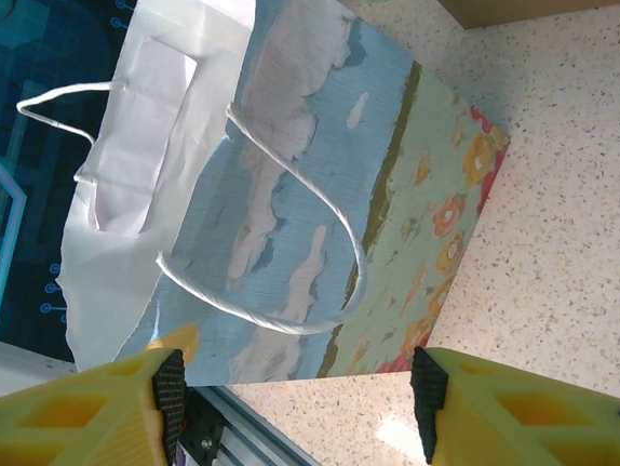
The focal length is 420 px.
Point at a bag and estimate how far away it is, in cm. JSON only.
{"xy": [348, 155], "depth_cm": 23.3}
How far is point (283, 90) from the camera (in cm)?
19.4
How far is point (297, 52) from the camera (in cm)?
19.3
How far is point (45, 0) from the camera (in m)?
0.70
